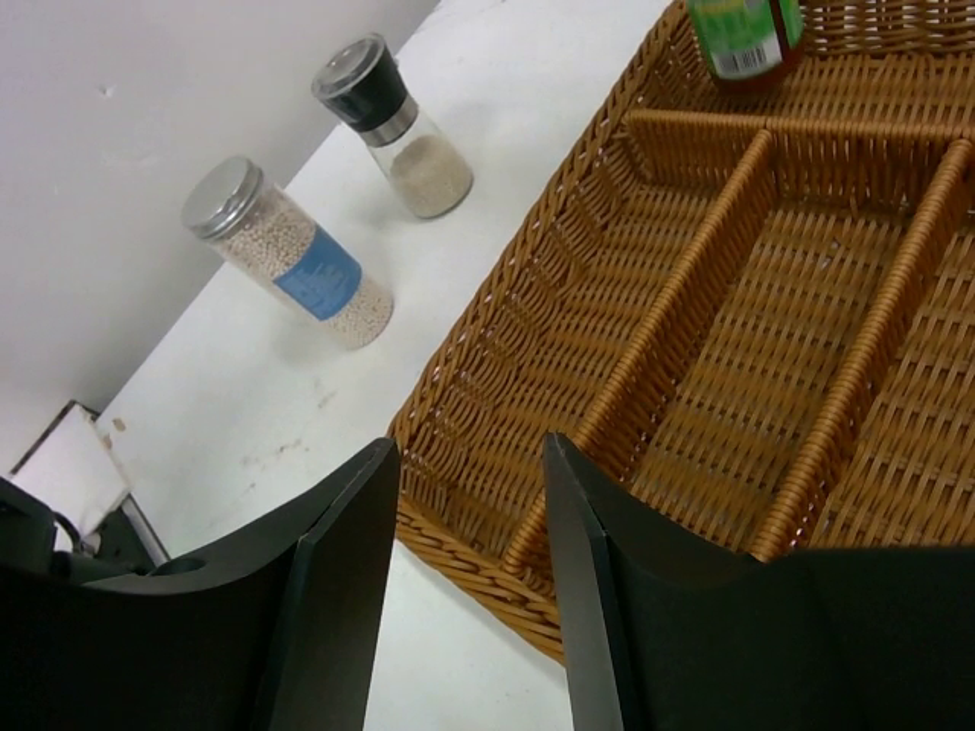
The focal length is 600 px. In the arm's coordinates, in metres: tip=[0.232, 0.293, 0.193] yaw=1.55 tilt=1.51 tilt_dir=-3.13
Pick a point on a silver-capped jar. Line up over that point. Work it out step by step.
Silver-capped jar: pixel (282, 252)
Going straight down, the gripper lands at: (654, 605)
Offset right in the image ≈ -0.176 m
Offset up in the image ≈ 0.219 m
Image right, in the arm's axes = (cos(yaw), sin(yaw)) = (cos(1.55), sin(1.55)) = (0.021, 1.000)
Image up, in the arm's axes = (-sin(yaw), cos(yaw)) = (-1.000, 0.021)
Move = offset right · image right + offset up · image up = -0.176 · (0.021, 1.000) + 0.219 · (-1.000, 0.021) = (-0.223, -0.171) m
Target = tip + move = (0.232, 0.293) + (-0.223, -0.171) = (0.009, 0.122) m
Length of the move = √((-0.223)² + (-0.171)²) = 0.281 m
Lined up before moving (within 0.02 m)? 0.281 ≥ 0.02, so no
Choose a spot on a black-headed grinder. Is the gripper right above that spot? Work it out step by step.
Black-headed grinder: pixel (389, 128)
Going straight down, the gripper lands at: (654, 605)
Offset right in the image ≈ -0.110 m
Offset up in the image ≈ 0.325 m
Image right, in the arm's axes = (cos(yaw), sin(yaw)) = (cos(1.55), sin(1.55)) = (0.021, 1.000)
Image up, in the arm's axes = (-sin(yaw), cos(yaw)) = (-1.000, 0.021)
Move = offset right · image right + offset up · image up = -0.110 · (0.021, 1.000) + 0.325 · (-1.000, 0.021) = (-0.327, -0.103) m
Target = tip + move = (0.232, 0.293) + (-0.327, -0.103) = (-0.095, 0.190) m
Length of the move = √((-0.327)² + (-0.103)²) = 0.343 m
Lined up (within 0.02 m)? 0.343 ≥ 0.02, so no
